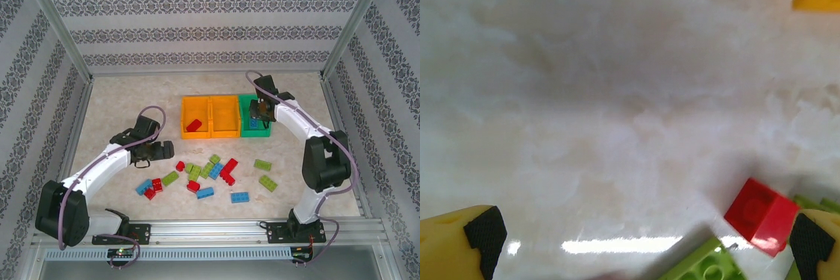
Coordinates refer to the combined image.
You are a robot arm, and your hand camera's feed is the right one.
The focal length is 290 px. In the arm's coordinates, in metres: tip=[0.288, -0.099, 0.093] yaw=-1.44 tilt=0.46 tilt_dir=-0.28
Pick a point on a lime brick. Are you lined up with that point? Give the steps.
Lime brick: pixel (701, 277)
Going straight down, the gripper lands at: (619, 168)
Offset right in the image ≈ 0.048 m
Offset up in the image ≈ -0.065 m
Image right, in the arm's axes = (cos(yaw), sin(yaw)) = (cos(-1.44), sin(-1.44)) = (0.130, -0.991)
Image up, in the arm's axes = (-sin(yaw), cos(yaw)) = (0.991, 0.130)
Move = offset right × image right + offset up × image up = 0.048 × (0.130, -0.991) + (-0.065) × (0.991, 0.130) = (-0.058, -0.056) m
Target = tip + move = (0.288, -0.099) + (-0.058, -0.056) = (0.230, -0.155) m
Distance to move = √((-0.058)² + (-0.056)²) = 0.081 m
Lined up (within 0.02 m)? 0.081 ≥ 0.02, so no
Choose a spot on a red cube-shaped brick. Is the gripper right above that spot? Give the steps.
Red cube-shaped brick: pixel (761, 216)
Going straight down, the gripper lands at: (619, 168)
Offset right in the image ≈ 0.074 m
Offset up in the image ≈ -0.022 m
Image right, in the arm's axes = (cos(yaw), sin(yaw)) = (cos(-1.44), sin(-1.44)) = (0.130, -0.991)
Image up, in the arm's axes = (-sin(yaw), cos(yaw)) = (0.991, 0.130)
Move = offset right × image right + offset up × image up = 0.074 × (0.130, -0.991) + (-0.022) × (0.991, 0.130) = (-0.012, -0.076) m
Target = tip + move = (0.288, -0.099) + (-0.012, -0.076) = (0.276, -0.175) m
Distance to move = √((-0.012)² + (-0.076)²) = 0.077 m
Lined up (within 0.02 m)? 0.077 ≥ 0.02, so no
